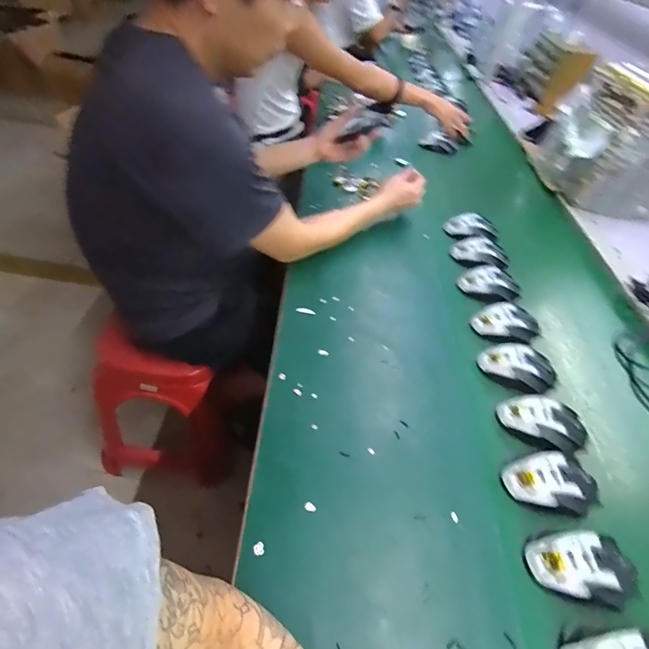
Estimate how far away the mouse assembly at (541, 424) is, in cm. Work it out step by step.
Opposite edges: (496, 406), (587, 441)
True size: about 13.9 cm
Size in pixels = sqrt((587 - 496)^2 + (441 - 406)^2) = 97 px
Focal length: about 410 px
Distance = focal length * true size / size in pixels = 410 * 13.9 / 97 = 58.8 cm
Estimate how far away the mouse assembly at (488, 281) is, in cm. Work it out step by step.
Opposite edges: (463, 272), (519, 297)
True size: about 11.9 cm
Size in pixels = sqrt((519 - 463)^2 + (297 - 272)^2) = 61 px
Distance = focal length * true size / size in pixels = 410 * 11.9 / 61 = 80.0 cm
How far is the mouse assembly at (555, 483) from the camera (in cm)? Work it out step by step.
Opposite edges: (500, 472), (598, 495)
True size: about 12.7 cm
Size in pixels = sqrt((598 - 500)^2 + (495 - 472)^2) = 101 px
Distance = focal length * true size / size in pixels = 410 * 12.7 / 101 = 51.6 cm
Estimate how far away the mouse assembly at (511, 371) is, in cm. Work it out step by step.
Opposite edges: (476, 356), (556, 380)
True size: about 13.4 cm
Size in pixels = sqrt((556 - 476)^2 + (380 - 356)^2) = 84 px
Distance = focal length * true size / size in pixels = 410 * 13.4 / 84 = 65.4 cm
